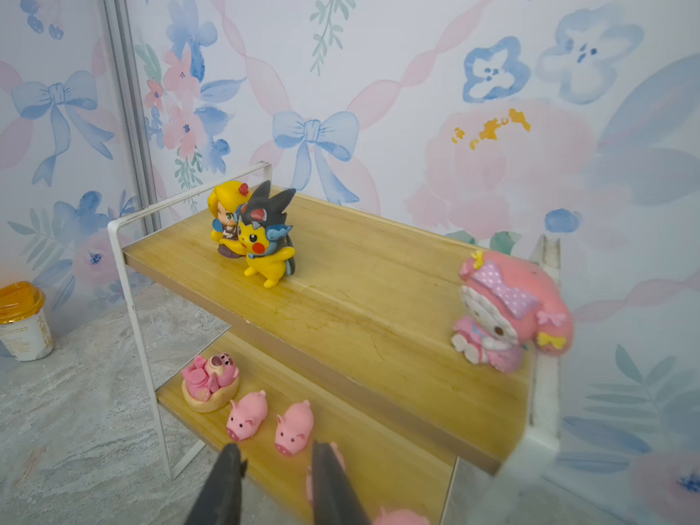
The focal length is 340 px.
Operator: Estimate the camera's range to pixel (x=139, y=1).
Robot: 52.3cm
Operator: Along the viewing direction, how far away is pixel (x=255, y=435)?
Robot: 32.6cm
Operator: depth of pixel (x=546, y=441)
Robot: 15.4cm
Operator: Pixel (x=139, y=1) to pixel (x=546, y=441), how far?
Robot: 74.5cm
